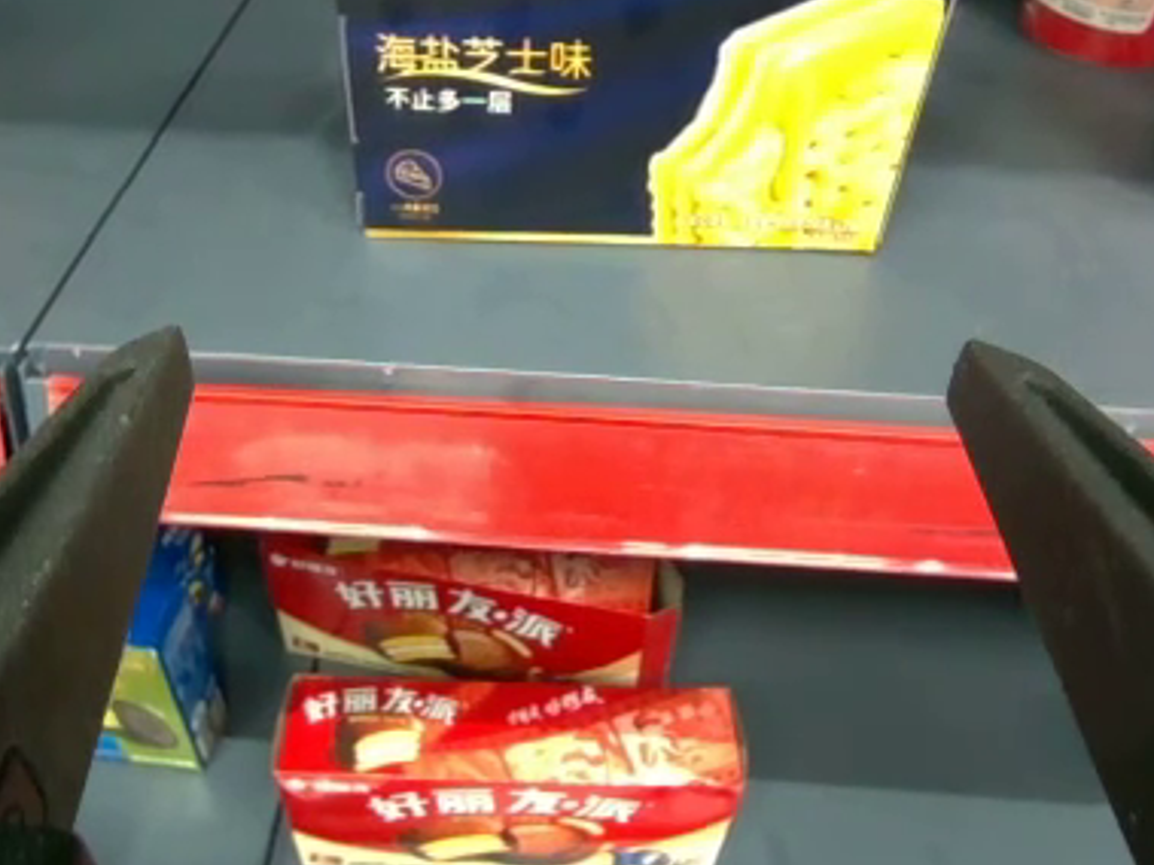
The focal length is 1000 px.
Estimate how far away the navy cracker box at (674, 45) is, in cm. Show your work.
Physical span ~ 16.7 cm
Endpoints: (342, 33), (936, 55)
Span in pixels = sqrt((936 - 342)**2 + (55 - 33)**2) = 594 px
Depth = focal length * physical span / span in pixels = 1000 * 16.7 / 594 = 28.1 cm
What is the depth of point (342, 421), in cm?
27.2
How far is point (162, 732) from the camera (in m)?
0.587
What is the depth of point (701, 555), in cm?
28.0
